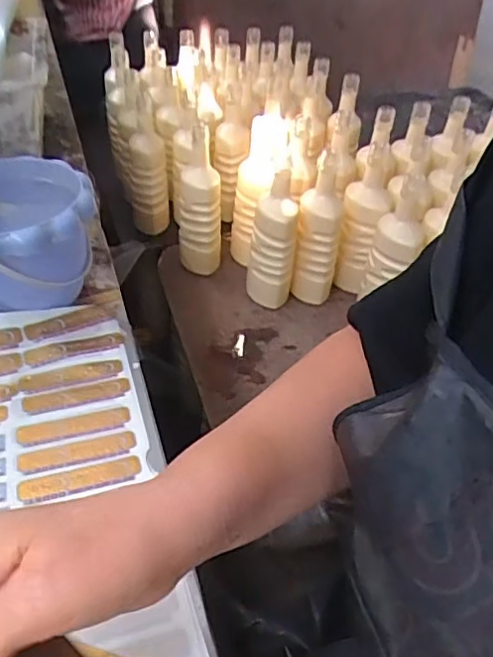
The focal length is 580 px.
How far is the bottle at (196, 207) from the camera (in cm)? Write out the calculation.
Edges: (199, 120), (198, 275)
Physical size ≈ 27.4 cm
Size in pixels = sqrt((199 - 198)^2 + (275 - 120)^2) = 155 px
Distance from the camera = focal length * physical size / size in pixels = 580 * 27.4 / 155 = 102.5 cm
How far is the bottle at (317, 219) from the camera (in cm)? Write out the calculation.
Edges: (328, 152), (313, 305)
Physical size ≈ 27.1 cm
Size in pixels = sqrt((328 - 313)^2 + (305 - 152)^2) = 154 px
Distance from the camera = focal length * physical size / size in pixels = 580 * 27.1 / 154 = 102.1 cm
